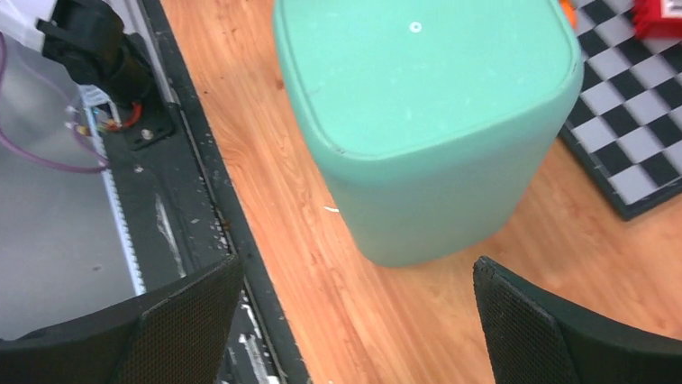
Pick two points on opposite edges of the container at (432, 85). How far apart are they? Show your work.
Physical size ≈ 15.8 cm
Opposite edges: (303, 133), (556, 133)
Size in pixels = 556 - 303 = 253 px
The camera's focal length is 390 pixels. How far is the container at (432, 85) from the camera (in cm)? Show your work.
Depth = focal length * physical size / size in pixels = 390 * 15.8 / 253 = 24.4 cm
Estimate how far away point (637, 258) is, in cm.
43.0
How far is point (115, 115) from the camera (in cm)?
56.7
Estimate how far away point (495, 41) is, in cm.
23.5
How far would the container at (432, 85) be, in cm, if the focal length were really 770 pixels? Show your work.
Depth = focal length * physical size / size in pixels = 770 * 15.8 / 253 = 48.1 cm
